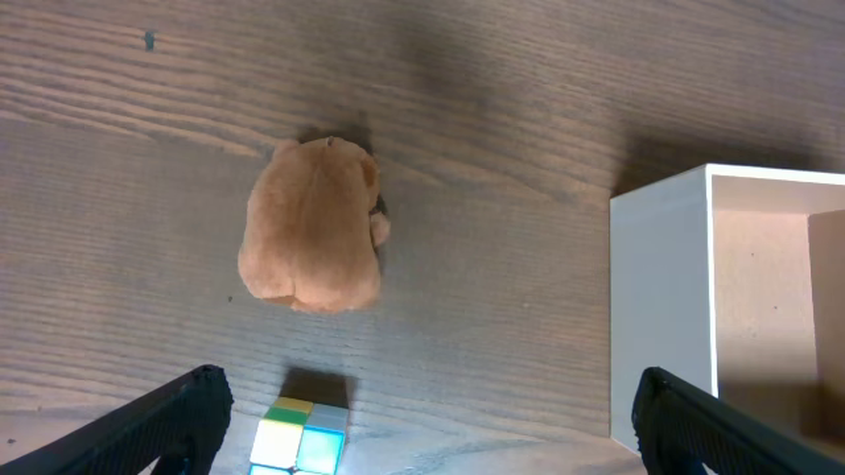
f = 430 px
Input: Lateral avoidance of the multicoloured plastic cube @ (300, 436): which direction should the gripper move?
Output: Right
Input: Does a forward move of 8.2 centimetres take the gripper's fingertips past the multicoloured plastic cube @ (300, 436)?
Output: No
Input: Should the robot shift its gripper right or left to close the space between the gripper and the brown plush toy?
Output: Left
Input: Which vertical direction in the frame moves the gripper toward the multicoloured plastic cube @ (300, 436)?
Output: Down
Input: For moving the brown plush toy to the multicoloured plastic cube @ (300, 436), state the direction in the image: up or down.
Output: Down
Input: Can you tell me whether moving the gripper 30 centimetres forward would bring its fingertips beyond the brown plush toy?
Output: Yes
